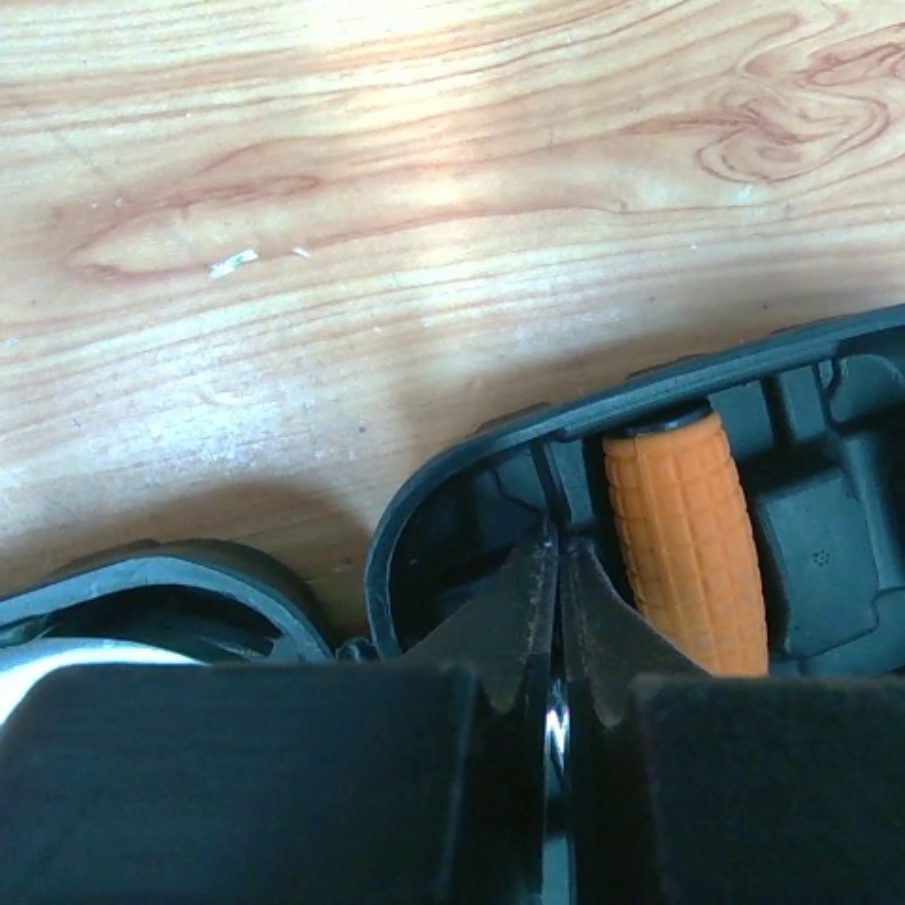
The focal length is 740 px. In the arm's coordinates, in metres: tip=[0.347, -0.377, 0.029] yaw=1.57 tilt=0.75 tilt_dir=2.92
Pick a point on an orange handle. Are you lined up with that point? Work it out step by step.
Orange handle: pixel (685, 528)
Spot straight below the gripper: (542, 529)
Gap right in the picture ≈ 0.023 m
Gap up in the picture ≈ 0.007 m
Picture right, in the arm's axes = (cos(yaw), sin(yaw)) = (cos(1.57), sin(1.57)) = (0.001, 1.000)
Picture up, in the arm's axes = (-sin(yaw), cos(yaw)) = (-1.000, 0.001)
Move = gap right * picture right + gap up * picture up = 0.023 * (0.001, 1.000) + 0.007 * (-1.000, 0.001) = (-0.007, 0.023) m
Target = tip + move = (0.347, -0.377) + (-0.007, 0.023) = (0.340, -0.354) m
Length of the move = sqrt((-0.007)^2 + 0.023^2) = 0.024 m
Lined up (within 0.02 m)? 0.024 >= 0.02, so no
